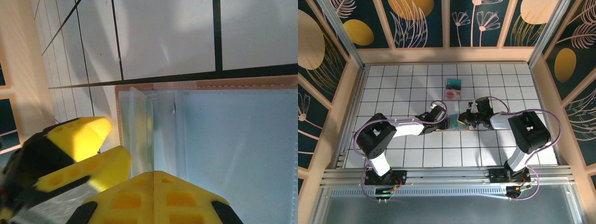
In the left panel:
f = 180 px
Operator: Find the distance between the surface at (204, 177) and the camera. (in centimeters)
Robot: The camera is 11.0 cm from the surface at (204, 177).
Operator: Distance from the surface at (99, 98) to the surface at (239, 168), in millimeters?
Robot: It's about 178 mm.
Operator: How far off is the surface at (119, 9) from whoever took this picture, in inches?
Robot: It's 5.9 in away.
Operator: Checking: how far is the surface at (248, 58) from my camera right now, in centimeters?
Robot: 7.6 cm or so.
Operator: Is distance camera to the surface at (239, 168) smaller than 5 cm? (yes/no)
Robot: no
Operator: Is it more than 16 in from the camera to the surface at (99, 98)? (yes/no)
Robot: no
